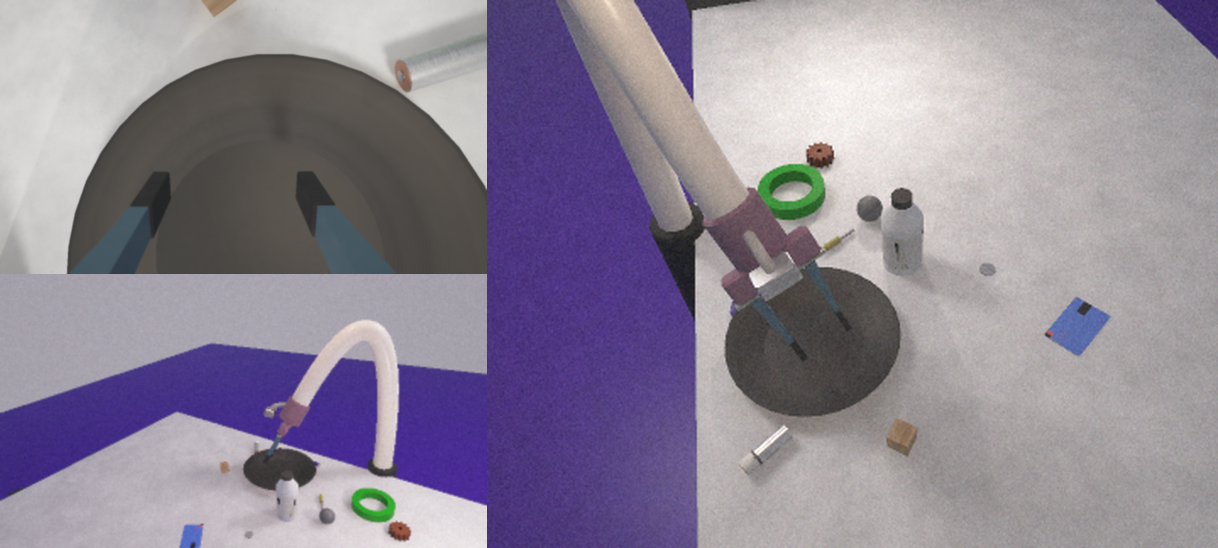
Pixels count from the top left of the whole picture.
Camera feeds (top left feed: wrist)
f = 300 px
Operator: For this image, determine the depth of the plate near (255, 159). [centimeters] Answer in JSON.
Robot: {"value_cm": 19.4}
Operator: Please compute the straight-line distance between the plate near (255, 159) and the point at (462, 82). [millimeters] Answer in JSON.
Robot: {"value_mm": 133}
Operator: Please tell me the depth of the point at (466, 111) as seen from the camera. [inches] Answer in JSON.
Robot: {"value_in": 6.9}
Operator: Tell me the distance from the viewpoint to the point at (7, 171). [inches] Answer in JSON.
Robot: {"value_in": 9.5}
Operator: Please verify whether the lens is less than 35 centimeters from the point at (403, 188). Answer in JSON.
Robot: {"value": true}
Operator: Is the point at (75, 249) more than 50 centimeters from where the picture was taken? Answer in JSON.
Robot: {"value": false}
